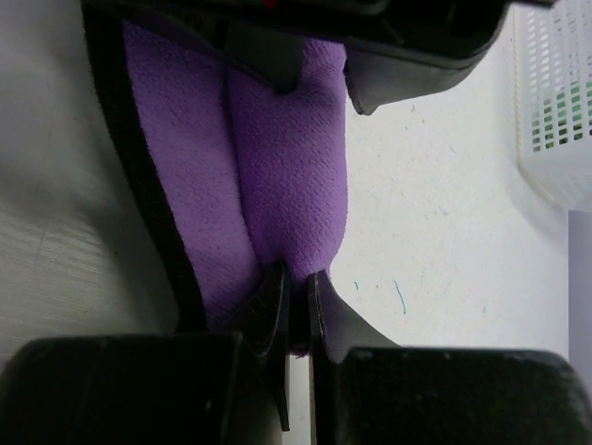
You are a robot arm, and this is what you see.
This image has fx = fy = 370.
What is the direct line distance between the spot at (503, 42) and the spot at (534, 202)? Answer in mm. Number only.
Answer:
195
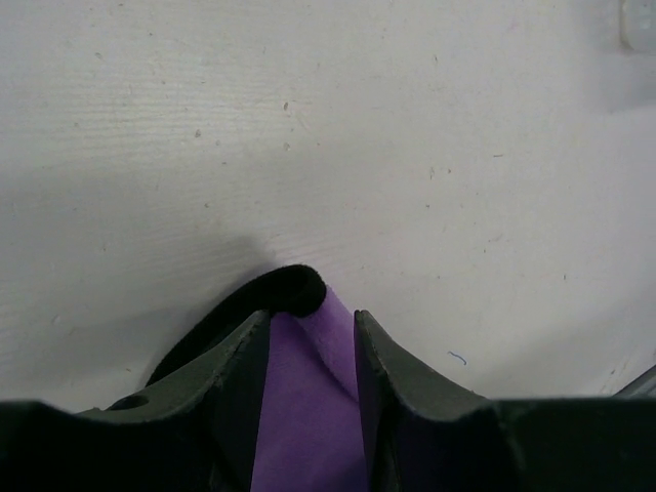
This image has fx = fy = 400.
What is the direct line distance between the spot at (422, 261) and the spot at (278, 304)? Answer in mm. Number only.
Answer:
105
